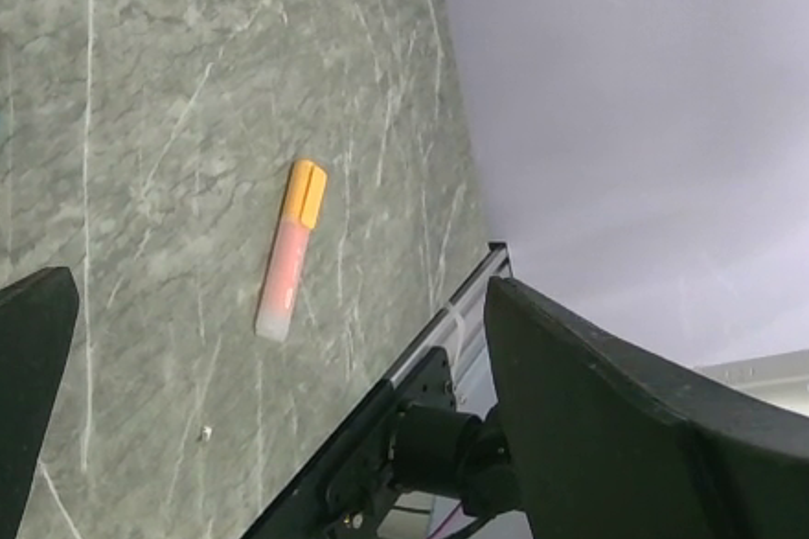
The distance from the gripper fingertips to the orange highlighter is what, in millimetres?
301mm

